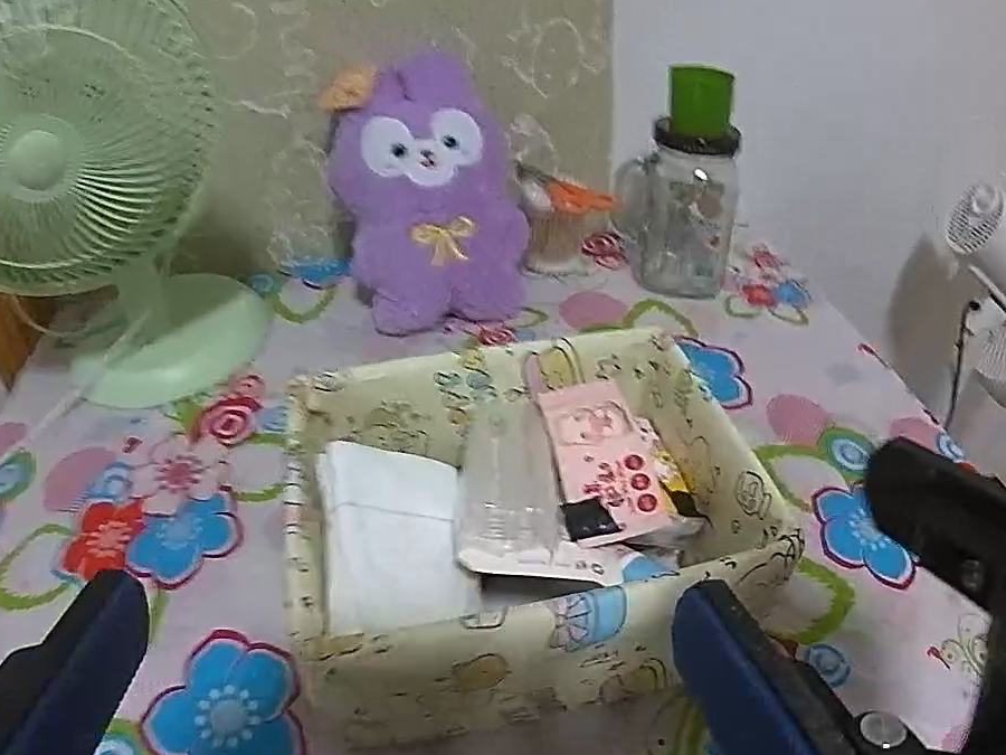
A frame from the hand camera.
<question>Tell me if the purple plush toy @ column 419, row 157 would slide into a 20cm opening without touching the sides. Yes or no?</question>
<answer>yes</answer>
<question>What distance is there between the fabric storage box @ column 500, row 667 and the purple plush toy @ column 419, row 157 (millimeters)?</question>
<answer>385mm</answer>
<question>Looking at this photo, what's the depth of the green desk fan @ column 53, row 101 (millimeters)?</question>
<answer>313mm</answer>
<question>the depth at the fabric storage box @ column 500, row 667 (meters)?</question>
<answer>0.223m</answer>
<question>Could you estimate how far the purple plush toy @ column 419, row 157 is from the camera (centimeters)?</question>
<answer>49.8cm</answer>
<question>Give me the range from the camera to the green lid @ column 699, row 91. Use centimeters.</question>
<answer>45.1cm</answer>
